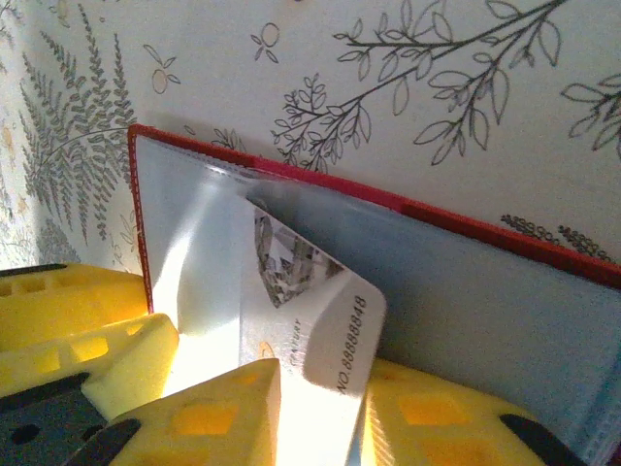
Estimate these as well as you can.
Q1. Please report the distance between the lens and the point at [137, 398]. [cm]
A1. 11.9 cm

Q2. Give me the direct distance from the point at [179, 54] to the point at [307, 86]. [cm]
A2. 5.2 cm

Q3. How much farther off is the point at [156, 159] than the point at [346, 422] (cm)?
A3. 3.7 cm

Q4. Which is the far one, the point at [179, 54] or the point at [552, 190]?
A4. the point at [179, 54]

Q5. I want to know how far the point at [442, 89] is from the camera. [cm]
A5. 7.2 cm

